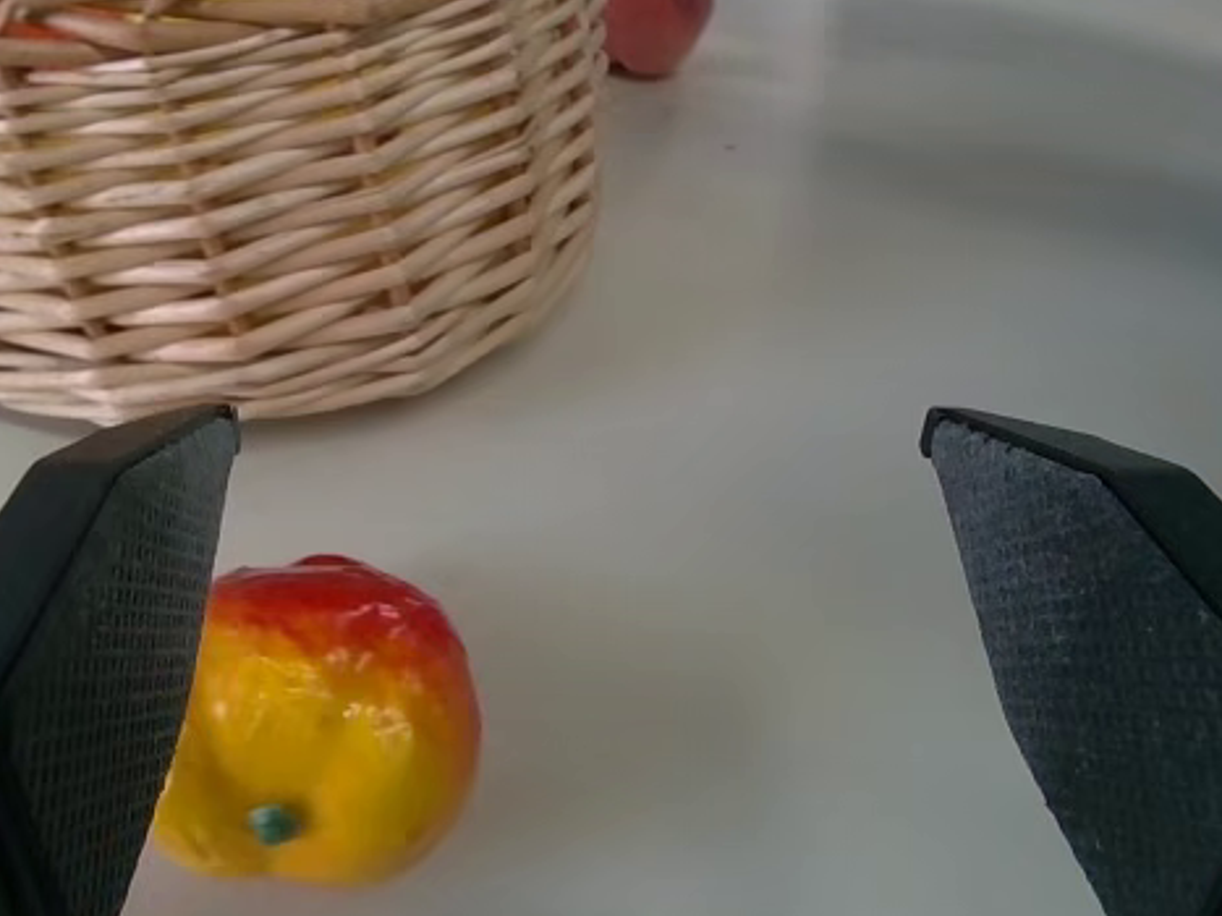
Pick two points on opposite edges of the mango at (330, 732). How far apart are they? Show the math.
Real size ~ 4.6 cm
Opposite edges: (294, 879), (371, 569)
Size in the image = sqrt((371 - 294)**2 + (879 - 569)**2) = 319 px
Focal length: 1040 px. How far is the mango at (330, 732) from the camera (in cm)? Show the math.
Depth = focal length * real size / size in the image = 1040 * 4.6 / 319 = 15.0 cm
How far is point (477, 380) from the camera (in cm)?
26.4
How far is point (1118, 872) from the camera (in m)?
0.07
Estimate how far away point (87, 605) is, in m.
0.07
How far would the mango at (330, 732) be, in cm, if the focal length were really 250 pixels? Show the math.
Depth = focal length * real size / size in the image = 250 * 4.6 / 319 = 3.6 cm
